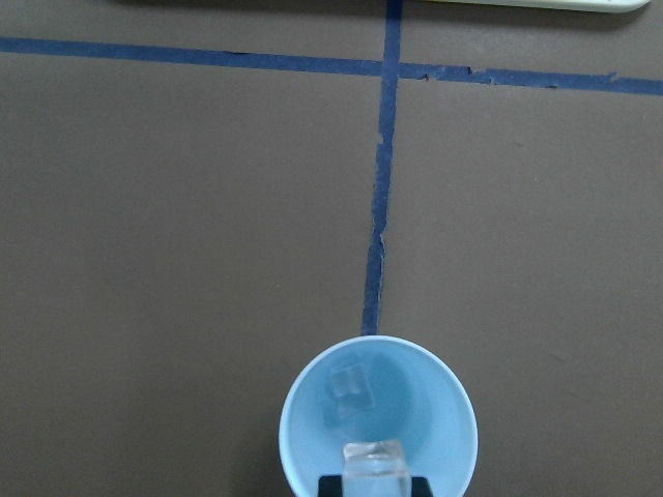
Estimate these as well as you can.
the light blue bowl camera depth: 0.260 meters
